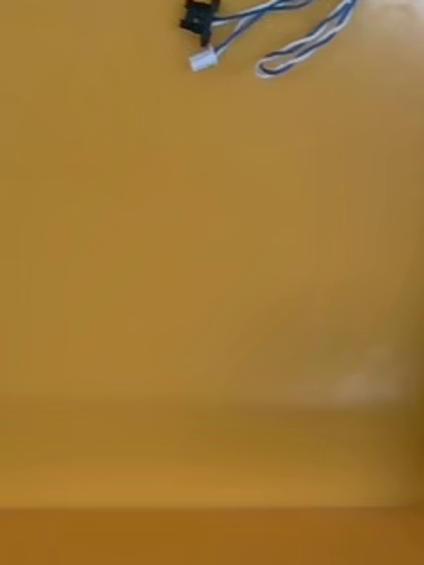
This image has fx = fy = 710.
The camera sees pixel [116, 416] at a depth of 10.2 inches.
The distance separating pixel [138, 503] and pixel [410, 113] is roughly 6.9 inches.
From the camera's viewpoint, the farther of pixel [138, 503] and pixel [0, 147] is pixel [138, 503].
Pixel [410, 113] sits 9.6 inches from the camera.
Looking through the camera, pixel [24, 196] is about 8.8 inches away.
